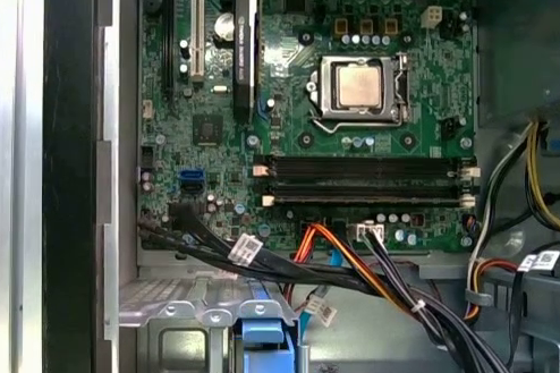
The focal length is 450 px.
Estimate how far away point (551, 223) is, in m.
0.297
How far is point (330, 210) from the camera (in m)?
0.321
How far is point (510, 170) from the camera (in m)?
0.336
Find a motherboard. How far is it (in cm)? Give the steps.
Position in the image: (307, 68)
Edges: (141, 96), (474, 96)
Apparent size = 474 − 141 = 333 px
Physical size ≈ 24.5 cm
Depth = focal length × physical size ÷ apparent size = 450 × 24.5 ÷ 333 = 33.1 cm
